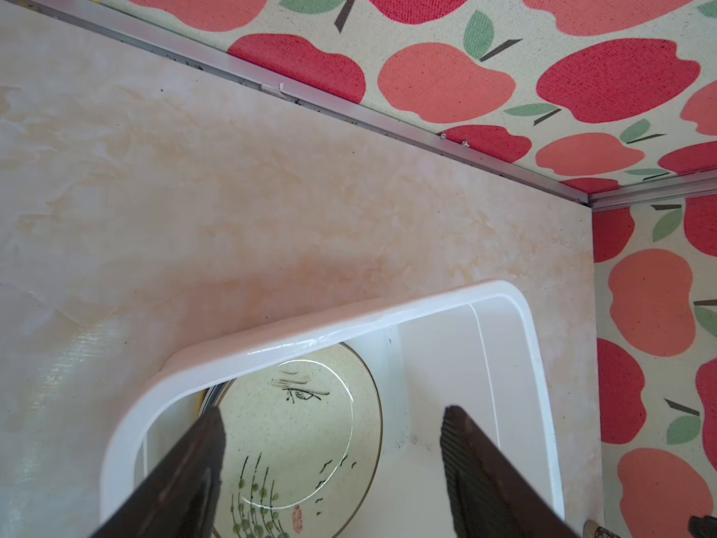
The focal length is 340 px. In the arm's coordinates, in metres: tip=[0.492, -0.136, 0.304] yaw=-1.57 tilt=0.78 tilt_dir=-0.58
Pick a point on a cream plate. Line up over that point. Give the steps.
Cream plate: pixel (269, 501)
Where the gripper would land: (244, 354)
Error right in the image ≈ 0.062 m
Error up in the image ≈ -0.151 m
Image right, in the arm's axes = (cos(yaw), sin(yaw)) = (cos(-1.57), sin(-1.57)) = (0.001, -1.000)
Image up, in the arm's axes = (-sin(yaw), cos(yaw)) = (1.000, 0.001)
Move = error right × image right + error up × image up = 0.062 × (0.001, -1.000) + (-0.151) × (1.000, 0.001) = (-0.151, -0.062) m
Goal = tip + move = (0.492, -0.136) + (-0.151, -0.062) = (0.341, -0.198) m
Length of the move = √((-0.151)² + (-0.062)²) = 0.163 m
Lined up before the move (within 0.02 m)? 0.163 ≥ 0.02, so no
